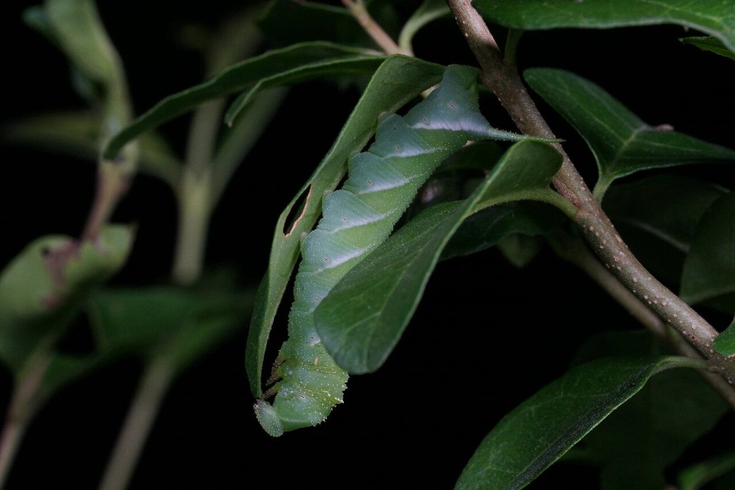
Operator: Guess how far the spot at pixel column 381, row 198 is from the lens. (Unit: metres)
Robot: 0.24 metres
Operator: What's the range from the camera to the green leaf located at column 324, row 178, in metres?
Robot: 0.22 metres
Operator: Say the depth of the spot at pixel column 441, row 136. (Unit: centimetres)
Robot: 23 centimetres
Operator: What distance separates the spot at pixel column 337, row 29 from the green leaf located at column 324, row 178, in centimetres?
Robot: 7 centimetres
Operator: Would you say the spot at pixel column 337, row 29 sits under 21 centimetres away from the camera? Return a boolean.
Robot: False
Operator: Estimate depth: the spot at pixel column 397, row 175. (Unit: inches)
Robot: 9 inches
